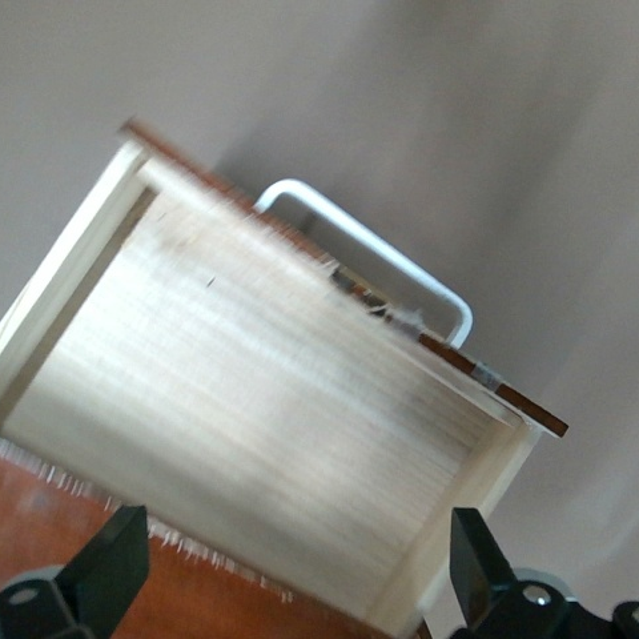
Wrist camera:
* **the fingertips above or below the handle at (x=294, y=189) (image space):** Below.
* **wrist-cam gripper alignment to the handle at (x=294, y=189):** Left 1.5 centimeters, up 13.5 centimeters.
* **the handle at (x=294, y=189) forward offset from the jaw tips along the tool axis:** 18.8 centimeters.
